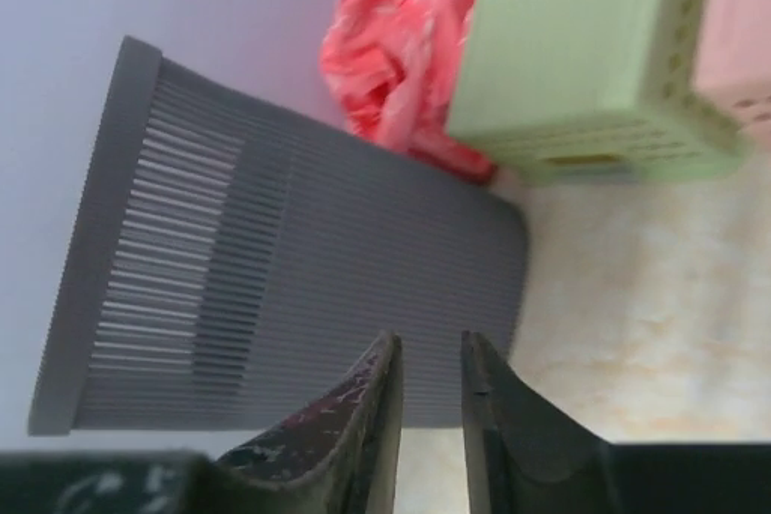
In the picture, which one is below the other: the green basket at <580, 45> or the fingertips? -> The fingertips.
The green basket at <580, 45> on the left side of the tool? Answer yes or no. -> No.
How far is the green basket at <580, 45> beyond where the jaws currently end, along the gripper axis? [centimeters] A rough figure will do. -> 22
